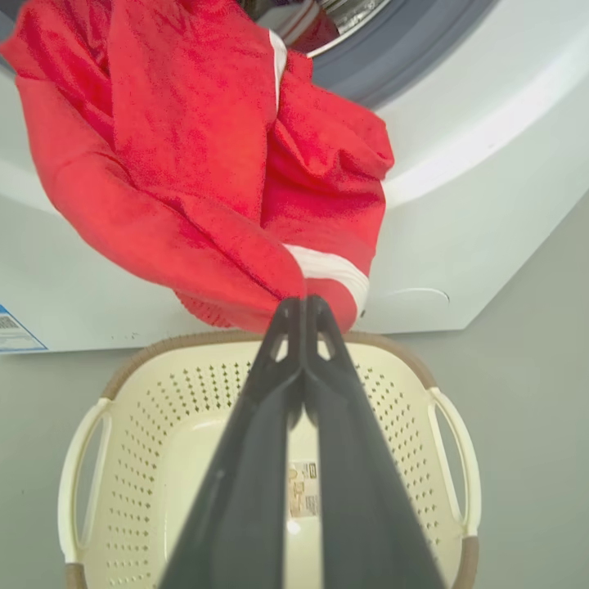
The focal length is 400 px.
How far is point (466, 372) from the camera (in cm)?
55.6
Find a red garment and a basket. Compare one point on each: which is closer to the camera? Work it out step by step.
Red garment: pixel (199, 164), depth ~ 20.8 cm
Basket: pixel (150, 384), depth ~ 39.4 cm
Compare the depths: 20.8 < 39.4
Answer: red garment
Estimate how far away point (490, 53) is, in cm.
25.7
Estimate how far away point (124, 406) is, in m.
0.369
